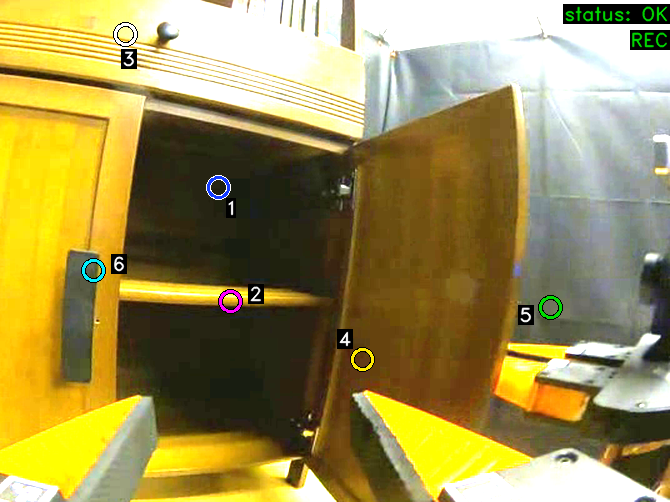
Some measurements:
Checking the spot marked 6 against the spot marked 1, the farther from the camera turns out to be the spot marked 1.
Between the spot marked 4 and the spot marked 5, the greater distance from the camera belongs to the spot marked 5.
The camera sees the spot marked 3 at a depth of 320 mm.
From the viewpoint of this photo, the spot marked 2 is 433 mm away.
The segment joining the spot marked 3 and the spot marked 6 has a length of 285 mm.
